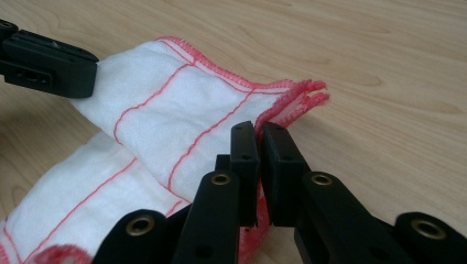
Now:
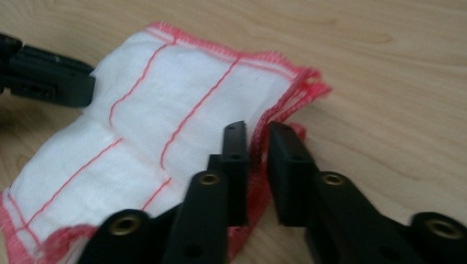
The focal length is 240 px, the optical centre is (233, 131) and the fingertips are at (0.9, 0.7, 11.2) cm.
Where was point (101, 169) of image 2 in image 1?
[99, 206]
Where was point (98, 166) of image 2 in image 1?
[95, 202]
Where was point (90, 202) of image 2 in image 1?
[87, 242]
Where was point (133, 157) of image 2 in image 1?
[132, 191]
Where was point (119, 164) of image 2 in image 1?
[116, 201]
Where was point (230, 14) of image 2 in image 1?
[229, 48]
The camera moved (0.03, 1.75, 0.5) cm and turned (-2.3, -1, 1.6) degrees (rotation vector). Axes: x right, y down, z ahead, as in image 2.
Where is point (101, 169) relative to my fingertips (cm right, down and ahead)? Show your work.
Match in image 1: (99, 206)
Lens distortion: small
With the camera's turn undone = (99, 206) rotated by (2.3, 1, -1.6) degrees = (108, 198)
Disparity in y = 198 - 169 = 29 px
Pixels from centre = 198 - 131 = 67 px
Depth = (focal length * move down - pixels from centre * move ahead) / disparity = (240 * 1.75 - 67 * 0.5) / 29 = (420 - 33.5) / 29 = 386.5 / 29 = 13.3 cm
Right of the camera = (x - centre x) * depth / focal length = (101 - 233) * 13.3 / 240 = -7.3 cm
Down from the camera = (y - centre y) * depth / focal length = (169 - 131) * 13.3 / 240 = 2.1 cm
Offset = (right, down, depth) - fingertips = (-7.3, 2.1, 13.3) - (0.9, 0.7, 11.2) = (-8.2, 1.4, 2.1) cm
Between the fingers? no
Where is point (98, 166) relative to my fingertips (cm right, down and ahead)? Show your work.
Match in image 1: (95, 202)
Lens distortion: small
With the camera's turn undone = (95, 202) rotated by (2.3, 1, -1.6) degrees = (104, 195)
Disparity in y = 195 - 166 = 29 px
Pixels from centre = 195 - 131 = 64 px
Depth = (focal length * move down - pixels from centre * move ahead) / disparity = (240 * 1.75 - 64 * 0.5) / 29 = (420 - 32) / 29 = 388 / 29 = 13.4 cm
Right of the camera = (x - centre x) * depth / focal length = (98 - 233) * 13.4 / 240 = -7.5 cm
Down from the camera = (y - centre y) * depth / focal length = (166 - 131) * 13.4 / 240 = 2.0 cm
Offset = (right, down, depth) - fingertips = (-7.5, 2.0, 13.4) - (0.9, 0.7, 11.2) = (-8.4, 1.3, 2.2) cm
Between the fingers? no
